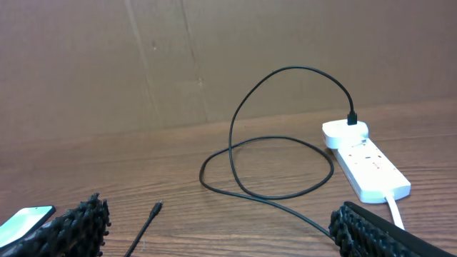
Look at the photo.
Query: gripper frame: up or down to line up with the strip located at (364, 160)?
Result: It's down in the gripper's frame.
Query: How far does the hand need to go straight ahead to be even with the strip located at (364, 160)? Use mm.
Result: Estimated 229 millimeters.
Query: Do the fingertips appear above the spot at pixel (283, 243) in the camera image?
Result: Yes.
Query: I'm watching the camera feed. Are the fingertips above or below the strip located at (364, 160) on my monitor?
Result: In the image, the fingertips are below the strip located at (364, 160).
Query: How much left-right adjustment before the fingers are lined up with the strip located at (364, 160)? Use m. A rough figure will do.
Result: 0.21 meters right or so.
